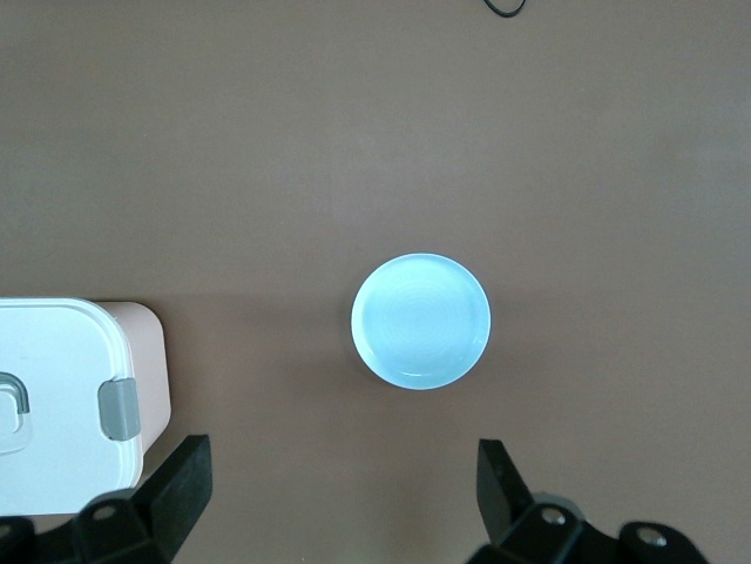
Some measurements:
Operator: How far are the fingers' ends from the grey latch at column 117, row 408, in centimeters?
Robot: approximately 41.2 centimeters
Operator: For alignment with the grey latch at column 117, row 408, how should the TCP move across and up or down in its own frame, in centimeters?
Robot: 26.0 centimeters left, then 10.6 centimeters down
